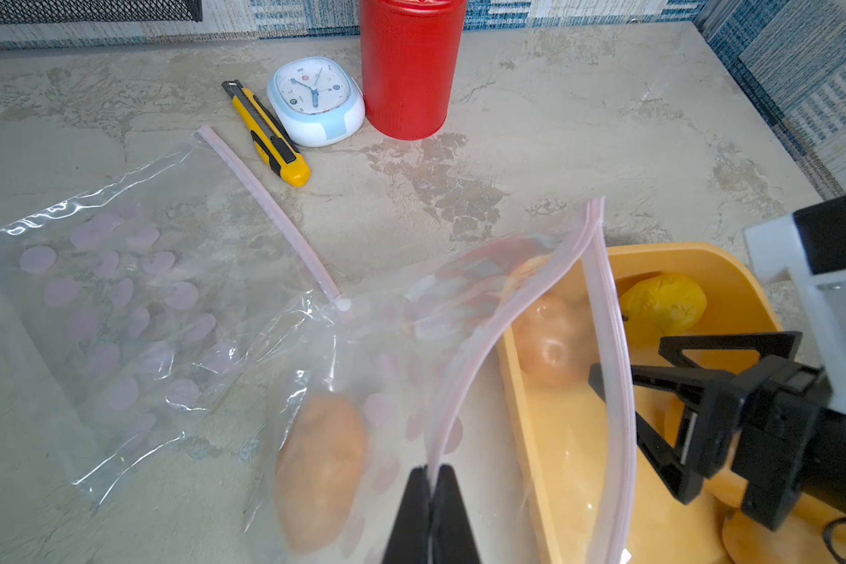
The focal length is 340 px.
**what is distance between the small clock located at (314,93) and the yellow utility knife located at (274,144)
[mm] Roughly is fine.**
Around 73 mm, point to point.

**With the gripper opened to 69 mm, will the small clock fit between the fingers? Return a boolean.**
false

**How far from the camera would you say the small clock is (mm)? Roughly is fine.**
Around 383 mm.

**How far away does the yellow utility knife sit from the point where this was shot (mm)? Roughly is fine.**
368 mm or so.

